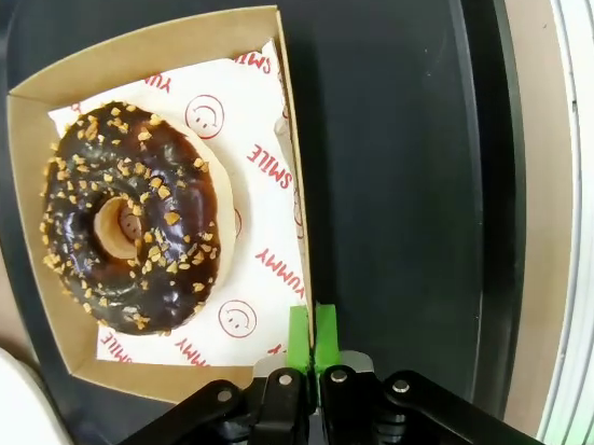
What's the depth of the black tray near (x=403, y=111) in this frame? In cm, please. Return JSON. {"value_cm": 14.2}
How far does the spot at (x=141, y=64) lie from the point of view of this shot? In cm, please. Return JSON. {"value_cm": 13.1}
Find which of the spot at (x=240, y=306) and the spot at (x=78, y=198) lies farther from the camera. Return JSON. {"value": "spot at (x=240, y=306)"}
Work out whether the spot at (x=323, y=267) or the spot at (x=1, y=425) is the more distant one. Return JSON. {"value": "spot at (x=1, y=425)"}
Judge whether the spot at (x=253, y=331) lies more than 7cm away from the camera. Return JSON. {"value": true}
distance from camera to the spot at (x=417, y=222)? In cm, please. Return JSON. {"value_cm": 15.0}
Let me check the distance from the black tray near (x=403, y=111) to the spot at (x=240, y=306). In cm, please. Return JSON. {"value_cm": 10.0}
